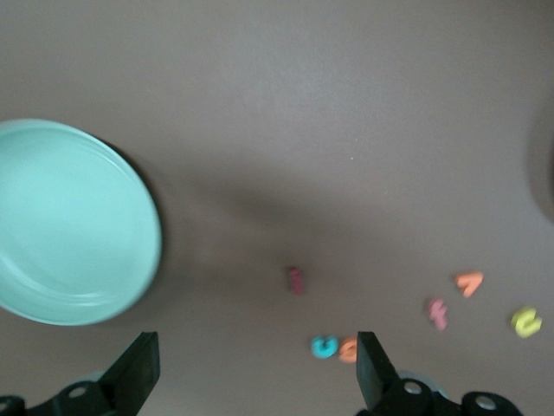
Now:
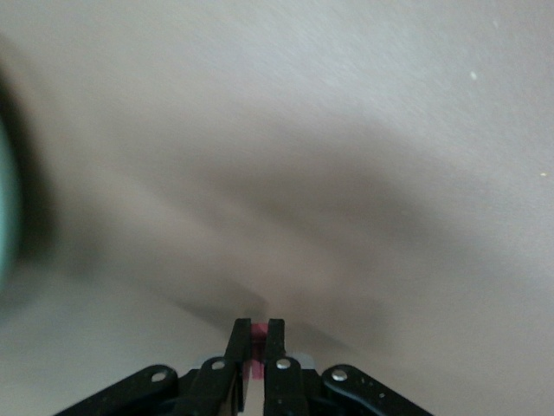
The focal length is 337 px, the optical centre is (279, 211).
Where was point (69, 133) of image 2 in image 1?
[179, 198]
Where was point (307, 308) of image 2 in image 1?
[300, 264]
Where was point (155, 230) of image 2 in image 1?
[223, 238]
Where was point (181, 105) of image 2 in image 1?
[233, 180]
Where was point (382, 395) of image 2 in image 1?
on the gripper
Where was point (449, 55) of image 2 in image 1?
[342, 149]
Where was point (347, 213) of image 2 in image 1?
[312, 217]
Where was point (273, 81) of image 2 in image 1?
[273, 166]
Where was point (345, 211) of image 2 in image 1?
[311, 217]
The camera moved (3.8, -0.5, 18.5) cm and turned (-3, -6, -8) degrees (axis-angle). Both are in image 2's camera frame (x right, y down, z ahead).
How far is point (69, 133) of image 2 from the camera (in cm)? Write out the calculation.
Same point in image 1: (179, 198)
Lens distortion: small
Without the rotation = (179, 198) rotated by (3, 6, 8) degrees = (220, 170)
Shift in x = 220 - 69 = 151 px
Pixels from centre = 220 - 279 = -59 px
Depth = (focal length * move right - pixels from centre * move ahead) / shift = (337 * 3.8 - (-59) * 18.5) / 151 = (1280.6 - (-1091.5)) / 151 = 2372.1 / 151 = 15.7 cm
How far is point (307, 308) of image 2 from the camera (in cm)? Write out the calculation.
Same point in image 1: (300, 264)
Lens distortion: small
Without the rotation = (300, 264) rotated by (3, 6, 8) degrees = (329, 251)
Shift in y = 251 - 308 = -57 px
Pixels from centre = 251 - 211 = 40 px
Depth = (focal length * move down - pixels from centre * move ahead) / shift = (337 * (-0.5) - 40 * 18.5) / (-57) = (-168.5 - 740) / (-57) = -908.5 / (-57) = 15.9 cm
